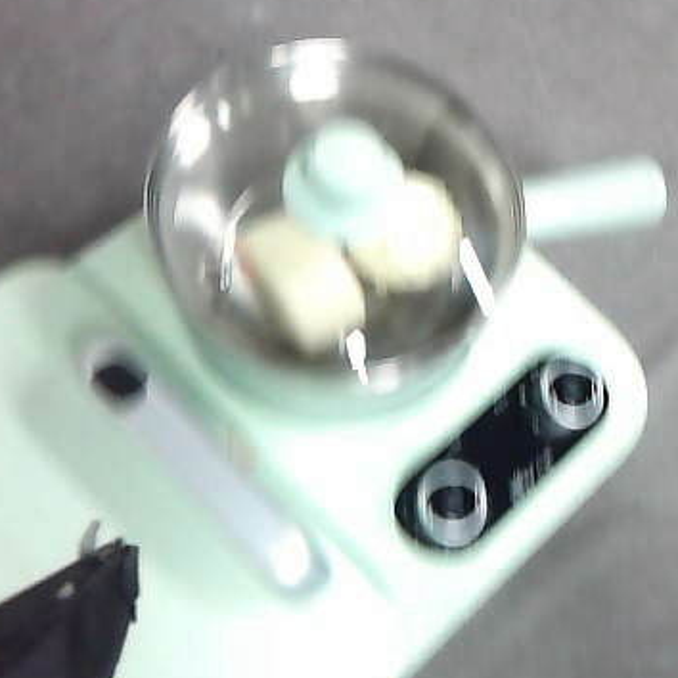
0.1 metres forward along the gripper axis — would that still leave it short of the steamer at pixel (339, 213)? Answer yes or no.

yes

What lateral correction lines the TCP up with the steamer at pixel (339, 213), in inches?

1.9 inches left

